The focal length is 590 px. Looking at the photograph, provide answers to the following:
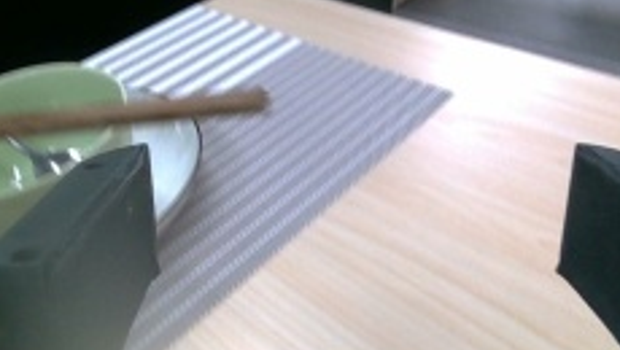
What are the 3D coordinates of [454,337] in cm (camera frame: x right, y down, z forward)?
(6.6, 7.5, 27.5)

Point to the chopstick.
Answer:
(9,127)

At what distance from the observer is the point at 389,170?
36.8 centimetres

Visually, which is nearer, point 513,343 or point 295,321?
point 513,343

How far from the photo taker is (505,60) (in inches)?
17.73

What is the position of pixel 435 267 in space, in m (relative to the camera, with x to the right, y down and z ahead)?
(0.065, 0.048, 0.306)

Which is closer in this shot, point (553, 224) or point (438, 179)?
point (553, 224)

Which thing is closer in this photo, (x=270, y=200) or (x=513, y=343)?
(x=513, y=343)

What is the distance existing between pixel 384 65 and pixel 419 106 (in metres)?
0.064

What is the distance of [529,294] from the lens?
11.32 inches

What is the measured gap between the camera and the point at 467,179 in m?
0.354

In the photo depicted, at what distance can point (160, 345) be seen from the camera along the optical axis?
0.289m

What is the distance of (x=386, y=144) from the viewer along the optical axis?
0.388 m

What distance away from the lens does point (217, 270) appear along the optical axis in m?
0.321

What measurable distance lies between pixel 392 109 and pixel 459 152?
6.6 cm

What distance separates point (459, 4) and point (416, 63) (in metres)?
1.604

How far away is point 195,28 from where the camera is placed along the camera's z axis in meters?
0.552

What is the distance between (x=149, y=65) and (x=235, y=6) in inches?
4.90
